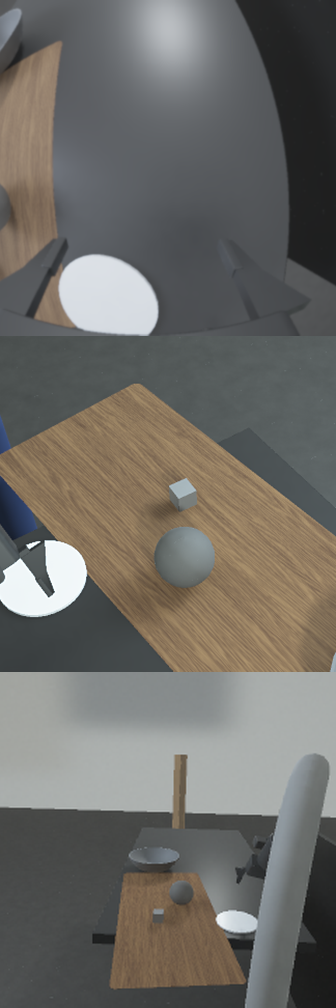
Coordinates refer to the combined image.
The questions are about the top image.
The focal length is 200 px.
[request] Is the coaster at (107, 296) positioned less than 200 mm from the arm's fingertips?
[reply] Yep.
